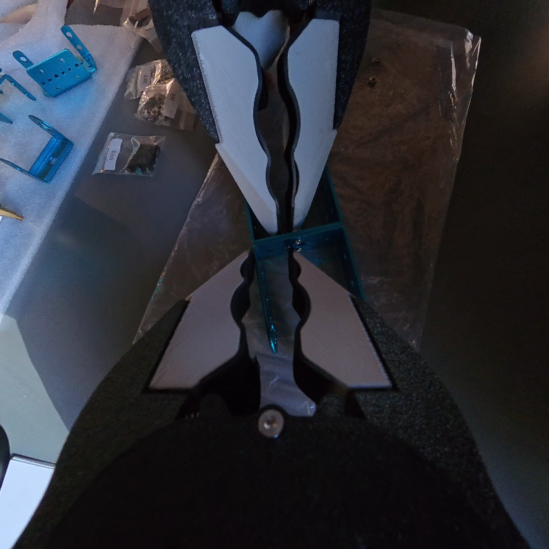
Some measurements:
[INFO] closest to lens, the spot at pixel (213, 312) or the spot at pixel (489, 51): The spot at pixel (213, 312).
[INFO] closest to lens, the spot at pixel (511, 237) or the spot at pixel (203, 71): The spot at pixel (203, 71).
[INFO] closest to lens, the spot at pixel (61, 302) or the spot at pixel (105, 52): The spot at pixel (61, 302).
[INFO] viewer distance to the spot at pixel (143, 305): 0.166 m.
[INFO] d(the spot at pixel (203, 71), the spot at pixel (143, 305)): 0.144 m.
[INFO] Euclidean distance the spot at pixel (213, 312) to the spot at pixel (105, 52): 0.317 m.
